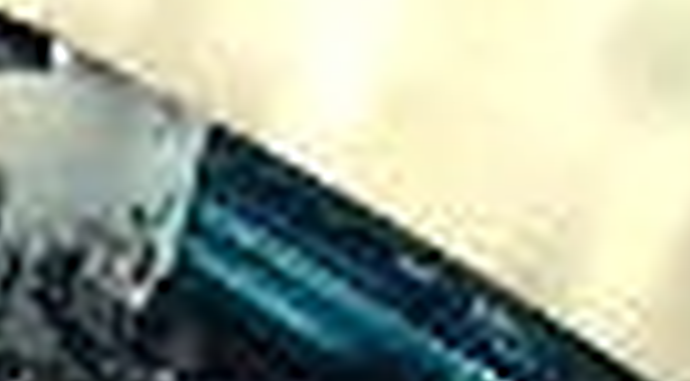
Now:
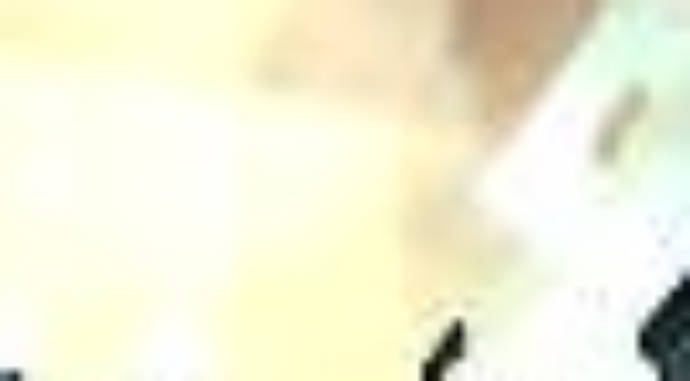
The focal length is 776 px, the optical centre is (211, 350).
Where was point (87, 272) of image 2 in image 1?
[582, 202]
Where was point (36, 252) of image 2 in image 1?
[537, 176]
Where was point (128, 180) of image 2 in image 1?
[642, 133]
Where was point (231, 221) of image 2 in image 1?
out of view
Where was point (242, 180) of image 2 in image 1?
out of view
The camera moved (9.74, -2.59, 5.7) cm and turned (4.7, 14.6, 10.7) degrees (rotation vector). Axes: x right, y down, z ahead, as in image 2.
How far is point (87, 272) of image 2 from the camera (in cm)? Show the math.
Same point in image 1: (582, 202)
Lens distortion: too large to triangulate
Depth by eye ≈ 25.1 cm
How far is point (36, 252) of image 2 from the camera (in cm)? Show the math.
Same point in image 1: (537, 176)
Lens distortion: too large to triangulate
Depth by eye ≈ 25.6 cm
